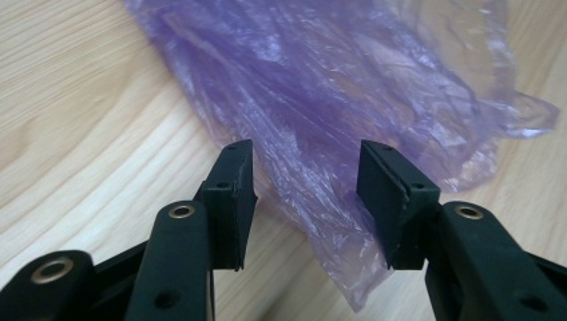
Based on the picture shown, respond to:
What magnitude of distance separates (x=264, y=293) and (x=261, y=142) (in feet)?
0.178

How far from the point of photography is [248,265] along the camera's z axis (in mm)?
106

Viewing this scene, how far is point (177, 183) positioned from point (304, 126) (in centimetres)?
5.7

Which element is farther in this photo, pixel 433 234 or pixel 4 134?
pixel 4 134

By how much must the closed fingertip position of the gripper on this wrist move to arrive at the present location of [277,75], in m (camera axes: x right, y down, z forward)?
(-0.012, -0.046, 0.016)

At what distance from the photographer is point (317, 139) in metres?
0.113

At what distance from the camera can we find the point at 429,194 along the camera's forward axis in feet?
0.238

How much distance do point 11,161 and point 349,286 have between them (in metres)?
0.138

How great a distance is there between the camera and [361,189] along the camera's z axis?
0.098 m

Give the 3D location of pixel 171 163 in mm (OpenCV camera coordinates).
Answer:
(-47, 1, 122)

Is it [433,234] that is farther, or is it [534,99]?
[534,99]

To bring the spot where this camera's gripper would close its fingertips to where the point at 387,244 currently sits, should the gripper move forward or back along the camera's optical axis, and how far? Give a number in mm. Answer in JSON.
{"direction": "back", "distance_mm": 32}

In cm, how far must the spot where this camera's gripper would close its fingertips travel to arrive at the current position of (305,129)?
2.0

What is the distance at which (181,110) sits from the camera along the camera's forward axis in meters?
0.132

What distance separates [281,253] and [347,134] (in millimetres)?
53

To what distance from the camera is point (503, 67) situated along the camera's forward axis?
16.9 centimetres

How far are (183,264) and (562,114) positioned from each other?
0.673 feet

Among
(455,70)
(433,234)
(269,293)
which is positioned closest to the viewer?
(433,234)

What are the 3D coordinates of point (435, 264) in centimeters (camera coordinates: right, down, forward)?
(3.7, 2.5, 7.0)

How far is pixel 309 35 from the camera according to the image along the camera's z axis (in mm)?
145

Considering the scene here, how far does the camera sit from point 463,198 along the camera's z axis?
11.5 cm

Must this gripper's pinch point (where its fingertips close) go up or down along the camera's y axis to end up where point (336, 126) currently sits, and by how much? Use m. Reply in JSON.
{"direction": "up", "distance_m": 0.021}

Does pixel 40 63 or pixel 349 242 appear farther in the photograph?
pixel 40 63

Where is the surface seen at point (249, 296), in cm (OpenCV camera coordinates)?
(-1.2, 4.8, 10.2)

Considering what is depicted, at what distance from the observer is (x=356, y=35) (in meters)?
0.151

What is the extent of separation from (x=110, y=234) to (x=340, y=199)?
0.278ft

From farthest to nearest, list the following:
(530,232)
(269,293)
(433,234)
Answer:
(530,232), (269,293), (433,234)
